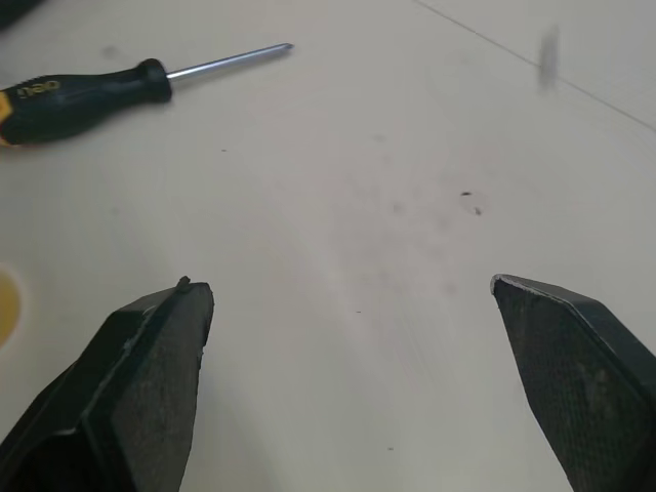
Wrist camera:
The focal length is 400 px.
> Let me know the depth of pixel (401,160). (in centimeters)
21.9 cm.
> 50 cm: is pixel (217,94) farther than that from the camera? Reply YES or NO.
NO.
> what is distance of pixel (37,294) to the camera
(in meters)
0.172 m.
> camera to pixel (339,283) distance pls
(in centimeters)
18.9 cm.
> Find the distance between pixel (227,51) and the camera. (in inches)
9.0 in.
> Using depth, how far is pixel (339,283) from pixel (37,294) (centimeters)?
13.2 cm.
